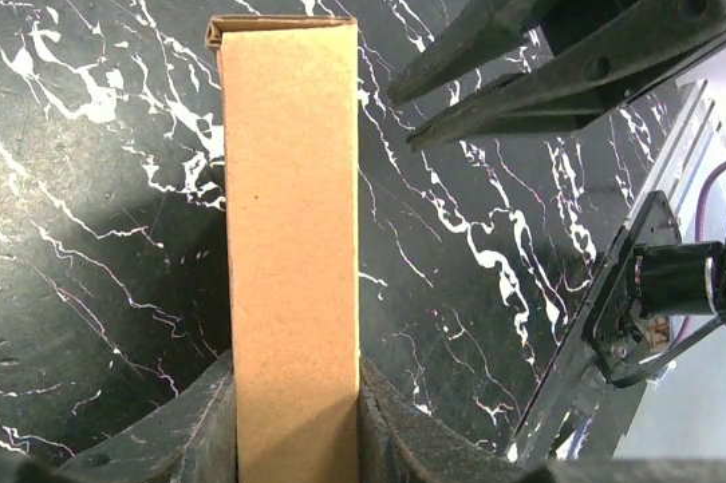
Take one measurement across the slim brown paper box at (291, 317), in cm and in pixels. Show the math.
Physical size ≈ 2.8 cm
Opposite edges: (231, 318), (356, 317)
Size in pixels = √((356 - 231)² + (318 - 317)²) = 125 px
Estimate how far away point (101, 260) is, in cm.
20.8
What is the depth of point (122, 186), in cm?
21.4
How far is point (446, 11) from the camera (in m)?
0.337
